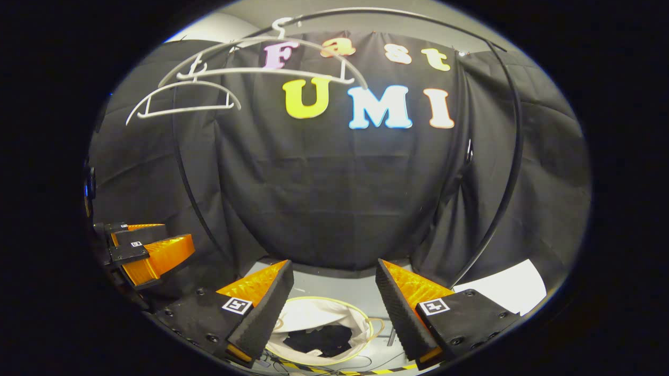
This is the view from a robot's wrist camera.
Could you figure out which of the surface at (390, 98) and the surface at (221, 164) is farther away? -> The surface at (221, 164) is deeper.
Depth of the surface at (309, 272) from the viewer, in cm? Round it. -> The depth is 105 centimetres.
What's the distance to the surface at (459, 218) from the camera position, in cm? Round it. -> About 81 centimetres from the camera.
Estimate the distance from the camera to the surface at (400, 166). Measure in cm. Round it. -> 86 centimetres or so.
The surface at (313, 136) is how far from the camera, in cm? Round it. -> 88 centimetres or so.
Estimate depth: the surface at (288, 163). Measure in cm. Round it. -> Roughly 91 centimetres from the viewpoint.
